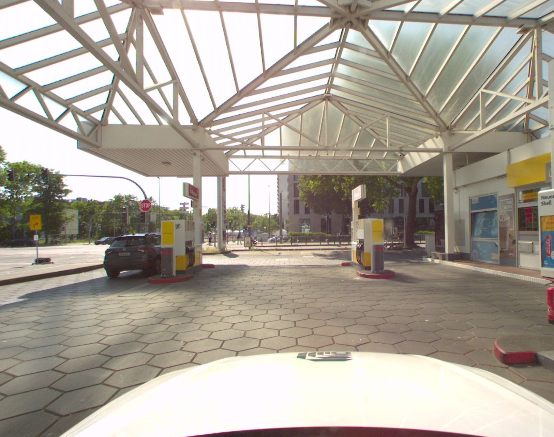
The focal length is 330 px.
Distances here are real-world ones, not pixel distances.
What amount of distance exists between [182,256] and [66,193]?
6902cm

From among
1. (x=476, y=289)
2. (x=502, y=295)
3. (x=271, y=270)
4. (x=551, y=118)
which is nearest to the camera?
(x=551, y=118)

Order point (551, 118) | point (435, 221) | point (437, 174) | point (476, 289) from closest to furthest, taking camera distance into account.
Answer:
point (551, 118)
point (476, 289)
point (435, 221)
point (437, 174)

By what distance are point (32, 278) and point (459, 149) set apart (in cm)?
1746

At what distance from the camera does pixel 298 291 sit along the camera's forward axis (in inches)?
313

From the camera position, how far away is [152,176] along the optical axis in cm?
2065

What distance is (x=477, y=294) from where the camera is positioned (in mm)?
6836

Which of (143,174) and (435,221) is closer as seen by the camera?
(435,221)

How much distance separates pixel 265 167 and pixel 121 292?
12.5 metres

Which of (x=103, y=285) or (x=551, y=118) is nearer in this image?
(x=551, y=118)

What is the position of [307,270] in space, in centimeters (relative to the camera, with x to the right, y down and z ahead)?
(122, 197, 1251)

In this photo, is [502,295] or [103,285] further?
[103,285]

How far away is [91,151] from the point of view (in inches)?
590

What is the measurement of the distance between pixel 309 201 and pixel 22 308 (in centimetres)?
5655

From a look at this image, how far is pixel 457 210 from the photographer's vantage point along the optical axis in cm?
1487

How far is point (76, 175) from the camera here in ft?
87.6

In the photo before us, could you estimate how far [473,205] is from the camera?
1350cm

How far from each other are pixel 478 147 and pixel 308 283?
34.5 ft

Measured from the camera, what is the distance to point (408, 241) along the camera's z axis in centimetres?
2982

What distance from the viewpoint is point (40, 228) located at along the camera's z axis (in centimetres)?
2173

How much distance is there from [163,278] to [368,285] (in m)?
6.02

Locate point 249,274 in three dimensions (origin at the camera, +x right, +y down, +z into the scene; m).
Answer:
(-0.90, 1.96, 11.91)

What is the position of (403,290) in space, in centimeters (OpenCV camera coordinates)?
(308, 172, 763)
